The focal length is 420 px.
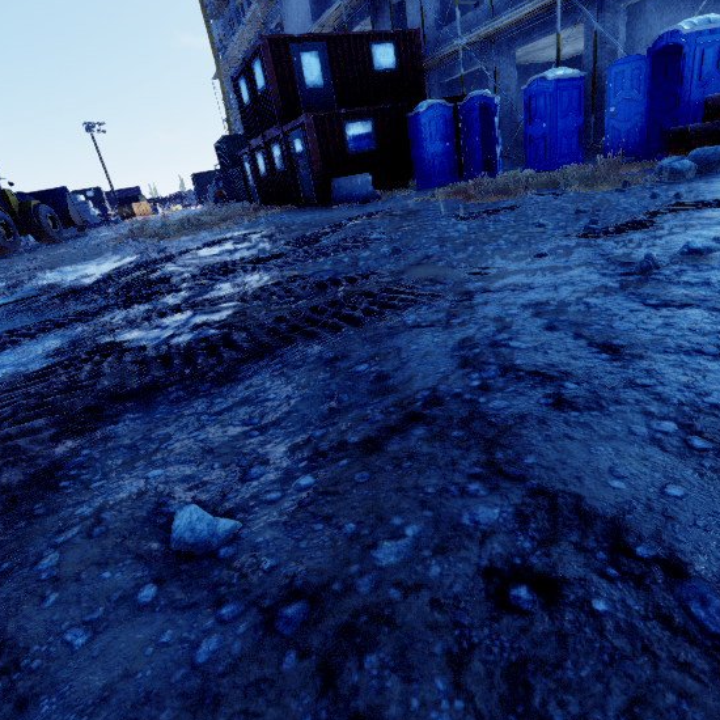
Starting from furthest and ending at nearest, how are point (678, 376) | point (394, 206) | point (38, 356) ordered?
1. point (394, 206)
2. point (38, 356)
3. point (678, 376)

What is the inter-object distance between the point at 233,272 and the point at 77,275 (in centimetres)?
523

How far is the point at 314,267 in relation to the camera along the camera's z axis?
4.74 m

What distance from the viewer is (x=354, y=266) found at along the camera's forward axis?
459 cm

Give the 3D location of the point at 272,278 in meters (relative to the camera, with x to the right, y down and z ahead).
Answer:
(-0.97, -0.92, 4.69)

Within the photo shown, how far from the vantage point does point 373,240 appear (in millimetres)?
5619

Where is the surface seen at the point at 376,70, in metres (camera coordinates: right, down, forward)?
(0.61, -10.47, 14.78)

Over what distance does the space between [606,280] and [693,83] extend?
8522 millimetres

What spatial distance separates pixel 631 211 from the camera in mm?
4494

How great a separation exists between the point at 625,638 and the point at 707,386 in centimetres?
102

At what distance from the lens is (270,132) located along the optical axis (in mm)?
15092

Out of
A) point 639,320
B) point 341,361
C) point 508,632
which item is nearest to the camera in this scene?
point 508,632

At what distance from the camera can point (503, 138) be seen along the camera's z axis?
1574 cm

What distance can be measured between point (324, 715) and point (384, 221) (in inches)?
276

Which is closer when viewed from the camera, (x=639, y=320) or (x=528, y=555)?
(x=528, y=555)

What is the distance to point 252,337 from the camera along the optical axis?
2939 mm

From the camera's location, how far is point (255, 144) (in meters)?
17.1

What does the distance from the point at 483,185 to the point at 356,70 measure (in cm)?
1002

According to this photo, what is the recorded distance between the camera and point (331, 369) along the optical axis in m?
2.31

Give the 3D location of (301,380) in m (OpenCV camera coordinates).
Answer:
(-0.31, 0.11, 2.30)

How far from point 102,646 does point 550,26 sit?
57.3 ft

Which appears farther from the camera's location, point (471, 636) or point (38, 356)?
point (38, 356)

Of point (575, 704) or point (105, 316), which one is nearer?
point (575, 704)
